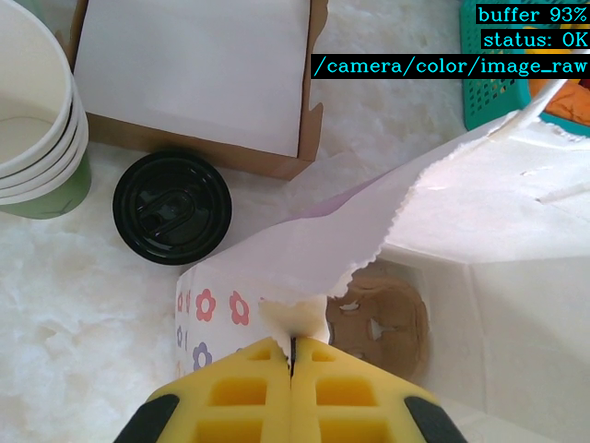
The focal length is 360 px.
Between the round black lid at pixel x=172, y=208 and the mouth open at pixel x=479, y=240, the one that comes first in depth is the mouth open.
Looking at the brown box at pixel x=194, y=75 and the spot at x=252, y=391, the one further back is the brown box at pixel x=194, y=75.
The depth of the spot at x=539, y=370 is 23.6 cm.
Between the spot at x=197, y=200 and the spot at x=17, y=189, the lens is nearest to the spot at x=17, y=189.
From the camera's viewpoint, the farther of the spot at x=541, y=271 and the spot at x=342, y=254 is the spot at x=541, y=271.
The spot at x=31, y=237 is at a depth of 27.8 cm.
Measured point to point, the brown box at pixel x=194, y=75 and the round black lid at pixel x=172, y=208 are 12.8 cm apart.
